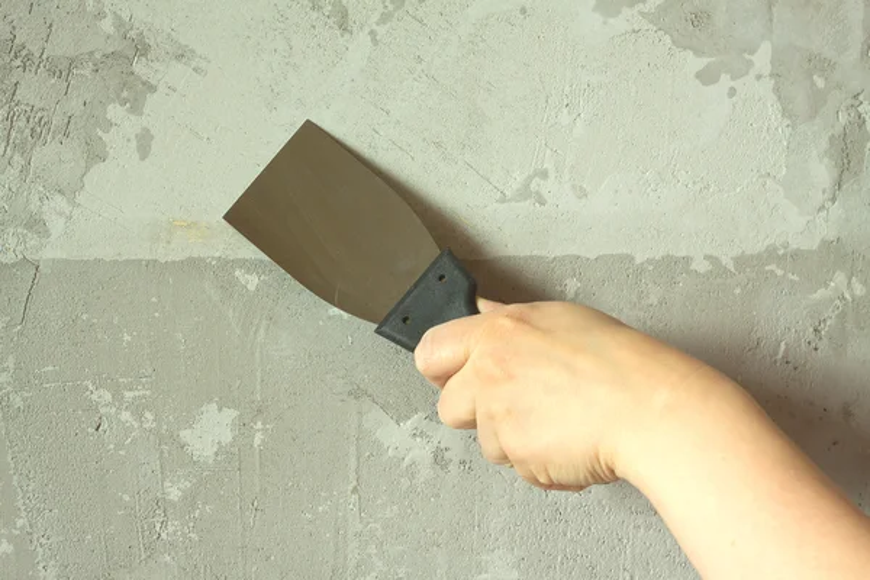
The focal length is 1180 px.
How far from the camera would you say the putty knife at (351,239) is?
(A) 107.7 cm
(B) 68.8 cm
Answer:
(B)
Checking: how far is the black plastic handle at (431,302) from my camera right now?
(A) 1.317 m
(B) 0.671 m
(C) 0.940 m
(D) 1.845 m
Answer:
(B)
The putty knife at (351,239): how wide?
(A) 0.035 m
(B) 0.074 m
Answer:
(B)
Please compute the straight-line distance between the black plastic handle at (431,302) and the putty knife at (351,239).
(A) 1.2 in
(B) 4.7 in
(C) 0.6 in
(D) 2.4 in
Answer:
(D)
